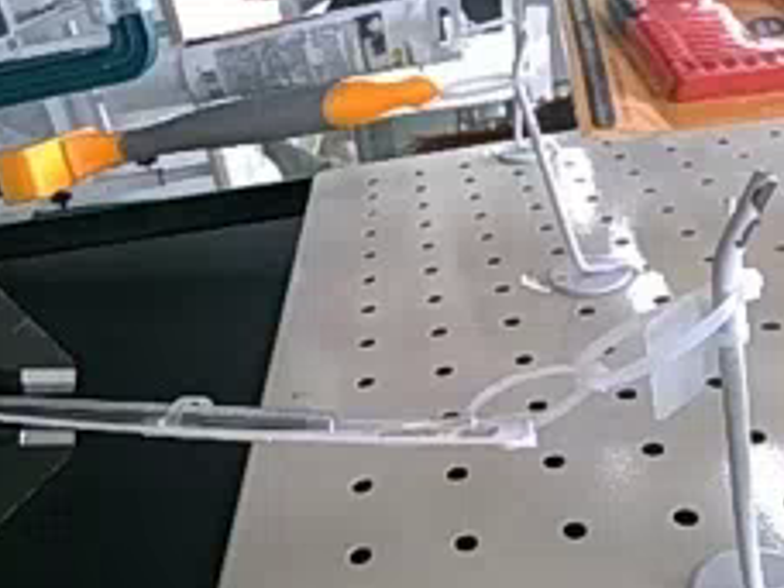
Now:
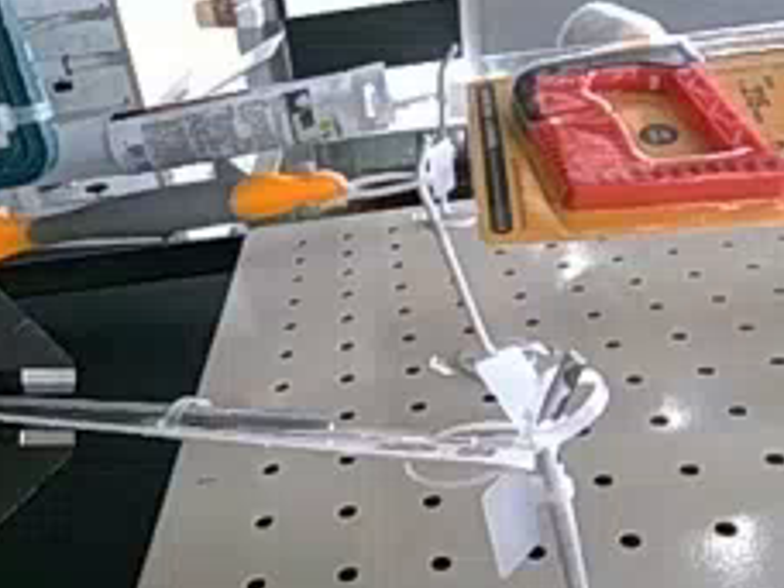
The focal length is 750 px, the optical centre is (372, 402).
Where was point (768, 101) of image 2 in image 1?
out of view
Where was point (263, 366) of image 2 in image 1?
[346, 292]
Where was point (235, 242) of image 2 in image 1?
[303, 185]
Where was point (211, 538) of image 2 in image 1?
[312, 445]
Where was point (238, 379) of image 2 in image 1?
[321, 309]
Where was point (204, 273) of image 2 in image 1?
[273, 217]
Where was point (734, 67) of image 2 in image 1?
out of view
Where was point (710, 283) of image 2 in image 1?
out of view
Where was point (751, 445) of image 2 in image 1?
out of view
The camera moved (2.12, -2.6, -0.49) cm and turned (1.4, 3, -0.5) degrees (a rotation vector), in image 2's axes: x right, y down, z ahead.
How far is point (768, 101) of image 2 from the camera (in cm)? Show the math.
In image 1: out of view, so can't triangulate
Estimated depth ≈ 28.8 cm
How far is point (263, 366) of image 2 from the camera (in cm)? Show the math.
In image 1: (346, 292)
Lens distortion: small
With the camera's turn undone = (346, 292) rotated by (-1.4, -3, 0.5) degrees = (308, 310)
Disparity in y = 310 - 366 = -56 px
Pixels from centre = 310 - 402 = -92 px
Depth = (focal length * move down - pixels from centre * move ahead) / disparity = (750 * (-2.6) - (-92) * (-0.49)) / (-56) = (-1950 - 45.08) / (-56) = -1995.08 / (-56) = 35.6 cm
